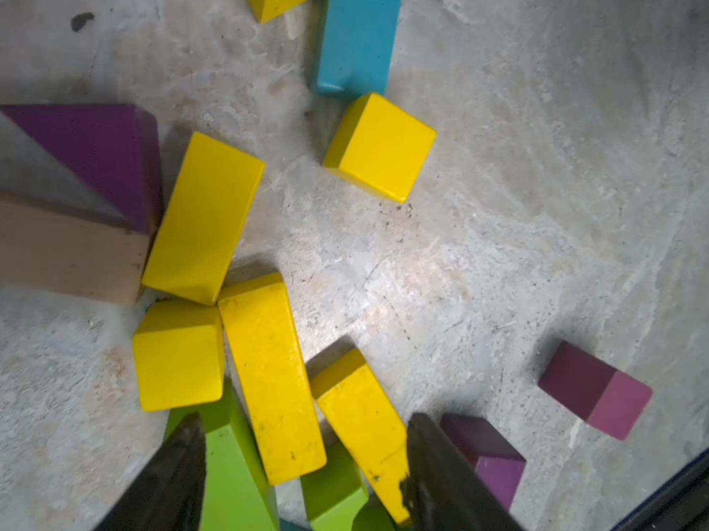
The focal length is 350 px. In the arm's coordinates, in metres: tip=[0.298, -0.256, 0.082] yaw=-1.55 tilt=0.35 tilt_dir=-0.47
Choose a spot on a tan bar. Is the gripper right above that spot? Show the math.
Tan bar: at (3, 235)
Where the gripper would land: (283, 330)
Offset right in the image ~ -0.101 m
Offset up in the image ~ 0.044 m
Image right, in the arm's axes = (cos(yaw), sin(yaw)) = (cos(-1.55), sin(-1.55)) = (0.021, -1.000)
Image up, in the arm's axes = (-sin(yaw), cos(yaw)) = (1.000, 0.021)
Move = offset right * image right + offset up * image up = -0.101 * (0.021, -1.000) + 0.044 * (1.000, 0.021) = (0.042, 0.102) m
Target = tip + move = (0.298, -0.256) + (0.042, 0.102) = (0.340, -0.154) m
Length of the move = sqrt(0.042**2 + 0.102**2) = 0.110 m
Lined up (within 0.02 m)? 0.110 >= 0.02, so no
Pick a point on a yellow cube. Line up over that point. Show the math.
Yellow cube: at (178, 355)
Where the gripper would land: (283, 330)
Offset right in the image ~ -0.040 m
Offset up in the image ~ 0.001 m
Image right, in the arm's axes = (cos(yaw), sin(yaw)) = (cos(-1.55), sin(-1.55)) = (0.021, -1.000)
Image up, in the arm's axes = (-sin(yaw), cos(yaw)) = (1.000, 0.021)
Move = offset right * image right + offset up * image up = -0.040 * (0.021, -1.000) + 0.001 * (1.000, 0.021) = (0.000, 0.040) m
Target = tip + move = (0.298, -0.256) + (0.000, 0.040) = (0.298, -0.216) m
Length of the move = sqrt(0.000**2 + 0.040**2) = 0.040 m
Lined up to begin with (within 0.02 m)? 0.040 >= 0.02, so no
